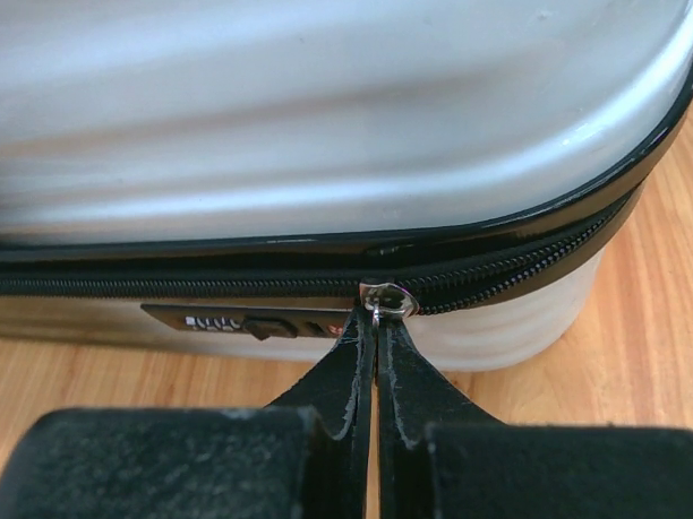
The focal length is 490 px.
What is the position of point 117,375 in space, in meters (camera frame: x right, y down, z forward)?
(-0.134, 0.068, 0.294)

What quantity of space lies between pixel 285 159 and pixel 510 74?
5.6cm

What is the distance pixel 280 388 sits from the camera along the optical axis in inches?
10.09

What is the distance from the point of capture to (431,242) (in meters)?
0.124

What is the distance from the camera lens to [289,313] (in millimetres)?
157

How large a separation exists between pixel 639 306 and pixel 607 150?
14.2 cm

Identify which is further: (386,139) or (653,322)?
(653,322)

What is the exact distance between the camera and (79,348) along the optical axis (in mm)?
313

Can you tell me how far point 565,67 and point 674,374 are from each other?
0.541 feet

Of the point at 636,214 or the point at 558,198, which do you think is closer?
the point at 558,198

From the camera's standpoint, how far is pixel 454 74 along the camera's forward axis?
0.102 m

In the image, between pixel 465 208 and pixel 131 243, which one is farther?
pixel 131 243

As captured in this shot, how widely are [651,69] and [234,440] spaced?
114mm

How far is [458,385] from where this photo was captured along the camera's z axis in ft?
0.745

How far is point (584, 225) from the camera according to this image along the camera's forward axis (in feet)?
0.388

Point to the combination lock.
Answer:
(231, 321)

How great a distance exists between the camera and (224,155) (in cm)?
12.8

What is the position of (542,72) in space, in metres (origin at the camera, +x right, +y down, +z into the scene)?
(0.041, -0.039, 0.100)
